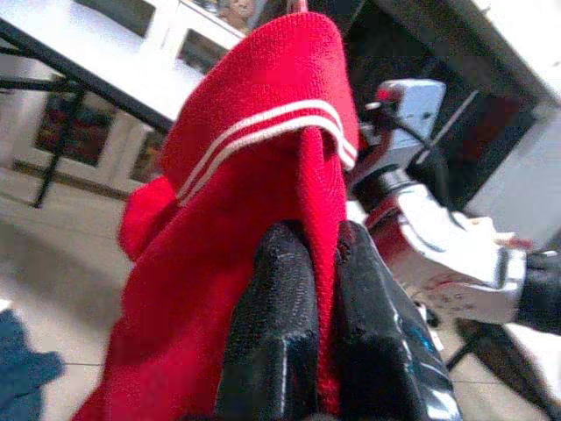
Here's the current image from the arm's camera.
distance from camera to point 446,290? That's 28.1 centimetres.
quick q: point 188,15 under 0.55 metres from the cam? No
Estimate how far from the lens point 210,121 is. Estimated at 9.7 centimetres.
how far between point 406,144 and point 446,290 12.0 centimetres
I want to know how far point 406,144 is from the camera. Approximately 27.7 centimetres.
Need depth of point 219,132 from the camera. Looks like 9.4 centimetres.
